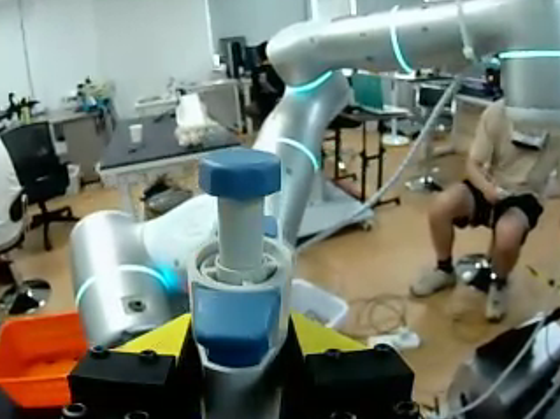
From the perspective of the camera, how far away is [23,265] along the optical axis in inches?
85.17

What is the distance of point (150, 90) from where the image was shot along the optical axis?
4635 millimetres

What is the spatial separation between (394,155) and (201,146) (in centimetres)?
256.5

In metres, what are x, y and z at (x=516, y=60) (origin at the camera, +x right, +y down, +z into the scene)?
(0.295, -0.171, 0.361)

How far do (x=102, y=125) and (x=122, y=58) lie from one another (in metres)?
1.428

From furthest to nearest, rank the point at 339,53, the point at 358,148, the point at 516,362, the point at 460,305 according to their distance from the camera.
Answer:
the point at 358,148
the point at 460,305
the point at 516,362
the point at 339,53

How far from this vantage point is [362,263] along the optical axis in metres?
2.123

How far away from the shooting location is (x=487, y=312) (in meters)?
1.579

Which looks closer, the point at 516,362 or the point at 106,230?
the point at 106,230

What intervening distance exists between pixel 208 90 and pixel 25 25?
272.2 centimetres

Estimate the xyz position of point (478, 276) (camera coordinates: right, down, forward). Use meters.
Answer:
(1.100, 0.383, 1.837)

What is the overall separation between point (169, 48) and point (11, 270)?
3763 mm

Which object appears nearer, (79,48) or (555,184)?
(555,184)

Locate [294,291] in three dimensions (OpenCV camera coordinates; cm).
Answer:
(6.4, 35.4, 157.4)

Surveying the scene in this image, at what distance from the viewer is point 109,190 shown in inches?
130.82

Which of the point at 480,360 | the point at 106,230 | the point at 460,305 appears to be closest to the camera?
the point at 106,230

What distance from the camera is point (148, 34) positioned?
14.252 feet

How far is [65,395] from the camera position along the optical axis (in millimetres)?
456

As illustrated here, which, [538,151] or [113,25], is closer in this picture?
[538,151]

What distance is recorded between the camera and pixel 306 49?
1.766 feet

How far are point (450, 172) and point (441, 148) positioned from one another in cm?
72.9

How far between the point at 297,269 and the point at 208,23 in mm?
3991

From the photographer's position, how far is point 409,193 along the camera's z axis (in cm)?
294.9
